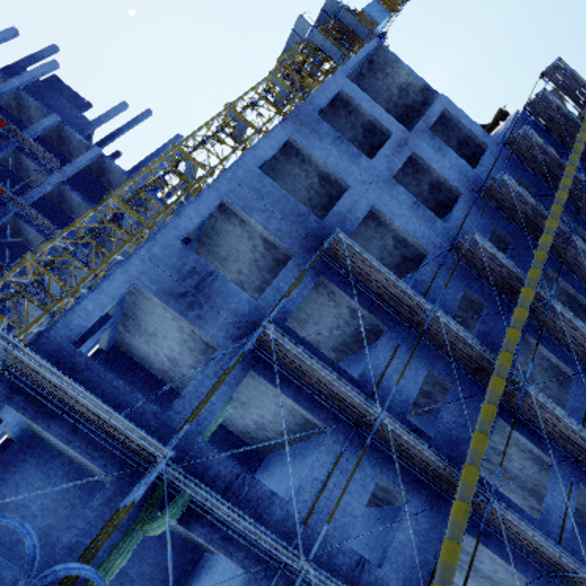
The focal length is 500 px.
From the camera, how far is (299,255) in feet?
55.1

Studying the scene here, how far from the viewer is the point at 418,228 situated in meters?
19.2

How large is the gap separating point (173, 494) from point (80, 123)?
43.3 metres

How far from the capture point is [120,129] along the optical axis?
53.3 m

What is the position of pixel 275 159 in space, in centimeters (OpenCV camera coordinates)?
(-61, -555, 2072)

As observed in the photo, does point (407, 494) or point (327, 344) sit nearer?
point (407, 494)

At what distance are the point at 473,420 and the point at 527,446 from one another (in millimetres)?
3547

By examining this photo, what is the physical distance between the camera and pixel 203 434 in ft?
45.3

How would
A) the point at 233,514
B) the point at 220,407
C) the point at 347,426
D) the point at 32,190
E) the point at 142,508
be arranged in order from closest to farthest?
the point at 233,514, the point at 142,508, the point at 220,407, the point at 347,426, the point at 32,190

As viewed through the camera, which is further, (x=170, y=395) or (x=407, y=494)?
(x=170, y=395)

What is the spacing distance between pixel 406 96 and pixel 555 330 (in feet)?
44.0

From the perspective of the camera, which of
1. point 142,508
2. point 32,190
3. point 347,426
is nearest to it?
point 142,508

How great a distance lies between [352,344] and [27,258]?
50.6 ft

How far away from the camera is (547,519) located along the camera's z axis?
16335 mm

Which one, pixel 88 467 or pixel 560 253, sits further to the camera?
pixel 560 253

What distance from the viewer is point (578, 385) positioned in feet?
62.6

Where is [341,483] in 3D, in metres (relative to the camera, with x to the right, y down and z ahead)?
(1.47, 5.29, 14.52)

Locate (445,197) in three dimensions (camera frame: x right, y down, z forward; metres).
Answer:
(7.09, -4.45, 22.19)

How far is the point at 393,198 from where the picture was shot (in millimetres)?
19277

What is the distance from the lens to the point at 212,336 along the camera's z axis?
14820 mm

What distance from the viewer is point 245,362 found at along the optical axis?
1487cm

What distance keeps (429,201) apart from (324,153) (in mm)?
6724

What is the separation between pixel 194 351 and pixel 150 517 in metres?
5.89
